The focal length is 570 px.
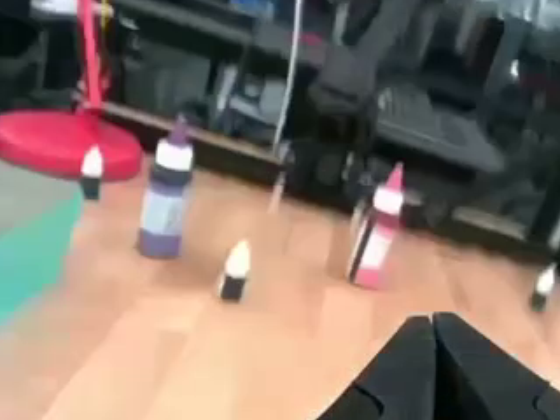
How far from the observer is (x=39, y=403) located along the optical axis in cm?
32.2

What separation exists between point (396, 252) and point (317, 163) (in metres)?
0.162

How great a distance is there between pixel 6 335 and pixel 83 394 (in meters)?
0.070

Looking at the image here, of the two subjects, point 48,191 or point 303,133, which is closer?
point 48,191

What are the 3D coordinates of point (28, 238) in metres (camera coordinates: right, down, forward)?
(-0.150, 0.018, 0.377)

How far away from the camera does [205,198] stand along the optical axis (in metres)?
0.666

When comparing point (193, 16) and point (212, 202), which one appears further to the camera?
point (193, 16)

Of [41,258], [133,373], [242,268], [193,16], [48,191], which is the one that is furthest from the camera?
[193,16]

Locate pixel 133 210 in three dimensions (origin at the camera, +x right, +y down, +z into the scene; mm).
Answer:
(-139, 2, 588)

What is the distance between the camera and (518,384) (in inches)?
2.71

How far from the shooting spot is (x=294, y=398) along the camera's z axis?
0.370 m

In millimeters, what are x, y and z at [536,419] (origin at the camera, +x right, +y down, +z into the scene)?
(29, 24, 60)

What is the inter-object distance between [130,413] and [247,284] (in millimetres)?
190

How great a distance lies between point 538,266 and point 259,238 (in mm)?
408

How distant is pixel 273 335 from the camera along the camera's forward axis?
0.436m

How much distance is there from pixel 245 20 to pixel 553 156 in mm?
710

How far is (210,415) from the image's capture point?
0.339 meters

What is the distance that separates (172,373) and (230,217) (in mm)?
282

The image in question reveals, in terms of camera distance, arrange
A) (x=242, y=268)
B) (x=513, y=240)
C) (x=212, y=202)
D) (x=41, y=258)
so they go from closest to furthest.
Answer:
(x=41, y=258) < (x=242, y=268) < (x=212, y=202) < (x=513, y=240)

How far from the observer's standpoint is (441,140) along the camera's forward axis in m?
1.075

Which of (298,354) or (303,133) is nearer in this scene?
(298,354)

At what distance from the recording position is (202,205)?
0.646m

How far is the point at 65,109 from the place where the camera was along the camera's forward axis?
770 mm
